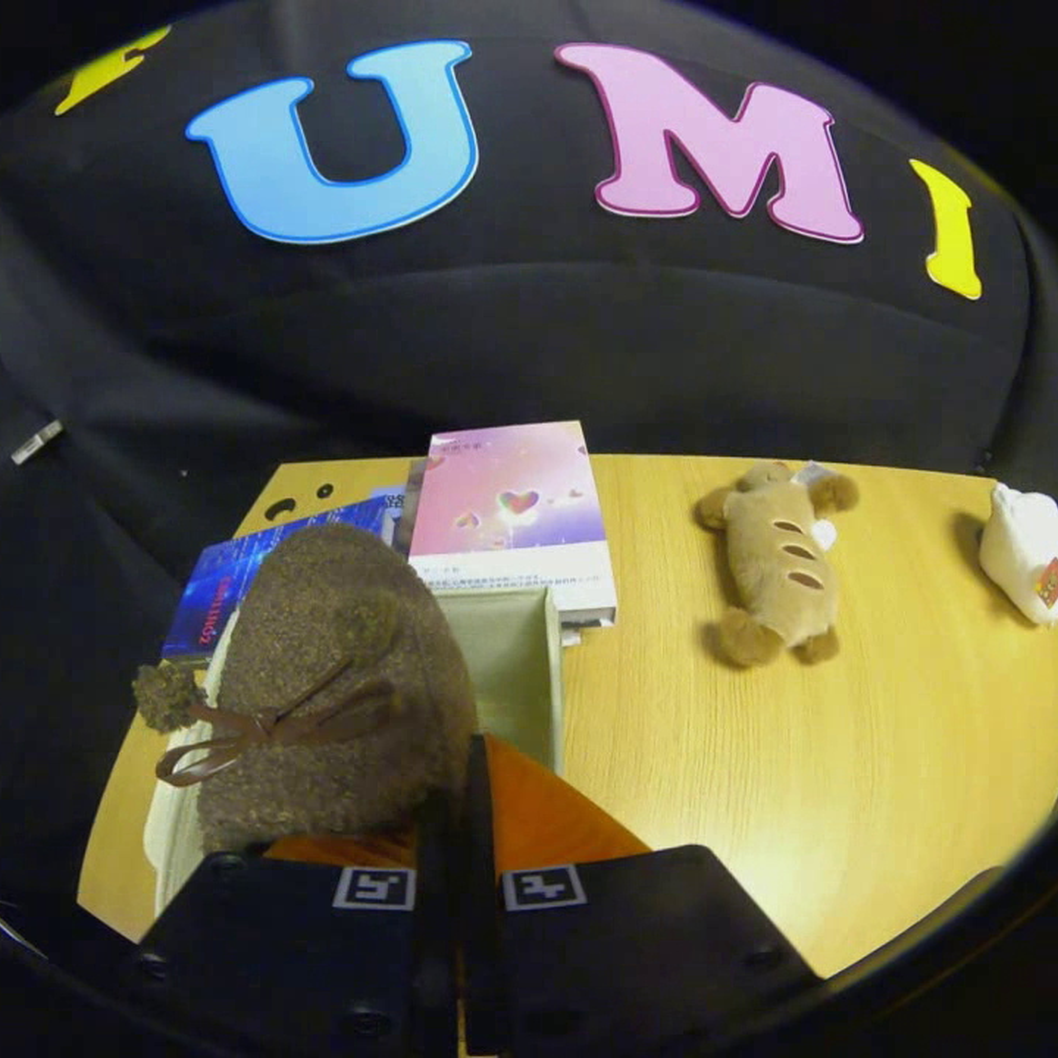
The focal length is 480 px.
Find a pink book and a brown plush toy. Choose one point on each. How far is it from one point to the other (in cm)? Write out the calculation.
Pink book: at (510, 519), depth ~ 38.9 cm
Brown plush toy: at (764, 512), depth ~ 38.4 cm
Difference in the image plane ~ 24.2 cm
Depth difference = 38.9 - 38.4 = 0.5 cm
Distance = sqrt(difference in the image plane**2 + depth difference**2) = sqrt(24.2**2 + 0.5**2) = 24.2 cm
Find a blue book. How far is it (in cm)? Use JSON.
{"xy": [222, 575], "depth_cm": 50.8}
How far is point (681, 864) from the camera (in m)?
0.061
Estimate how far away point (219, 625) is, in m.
0.452
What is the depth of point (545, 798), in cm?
10.3
